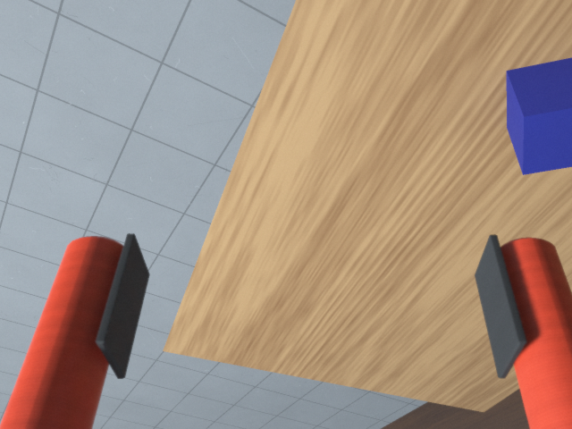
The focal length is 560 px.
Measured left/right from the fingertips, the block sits 107 millimetres right.
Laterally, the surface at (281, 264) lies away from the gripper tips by 25 millimetres left.
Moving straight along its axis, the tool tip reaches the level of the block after 124 millimetres.
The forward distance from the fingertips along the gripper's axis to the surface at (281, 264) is 160 millimetres.
